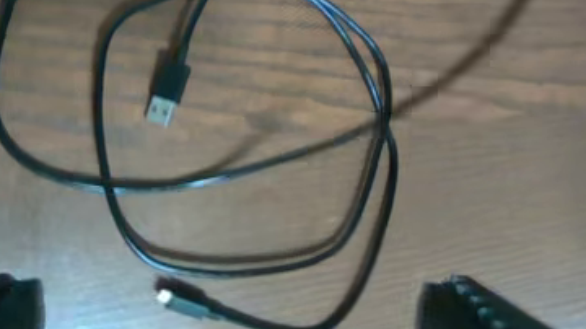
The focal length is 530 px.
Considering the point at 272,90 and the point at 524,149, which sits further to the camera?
the point at 524,149

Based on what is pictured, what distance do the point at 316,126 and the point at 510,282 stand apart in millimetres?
182

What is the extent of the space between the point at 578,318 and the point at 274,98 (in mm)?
286

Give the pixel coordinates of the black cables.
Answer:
[383, 93]

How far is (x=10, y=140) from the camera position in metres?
0.233

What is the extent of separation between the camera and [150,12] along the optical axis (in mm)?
266

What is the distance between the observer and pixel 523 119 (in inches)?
15.52

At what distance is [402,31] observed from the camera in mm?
344

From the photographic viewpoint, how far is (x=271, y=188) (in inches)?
11.75

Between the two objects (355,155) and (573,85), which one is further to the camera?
(573,85)

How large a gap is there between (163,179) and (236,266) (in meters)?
0.062

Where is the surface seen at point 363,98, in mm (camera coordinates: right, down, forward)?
(42, -41, 329)

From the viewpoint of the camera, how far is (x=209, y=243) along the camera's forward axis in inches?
11.07

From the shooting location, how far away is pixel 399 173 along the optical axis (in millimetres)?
341

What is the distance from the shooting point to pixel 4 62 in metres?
0.232

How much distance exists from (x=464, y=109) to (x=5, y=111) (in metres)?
0.283

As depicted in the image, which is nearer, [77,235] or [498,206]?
[77,235]

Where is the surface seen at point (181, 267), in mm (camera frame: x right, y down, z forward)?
(-58, 53, 273)
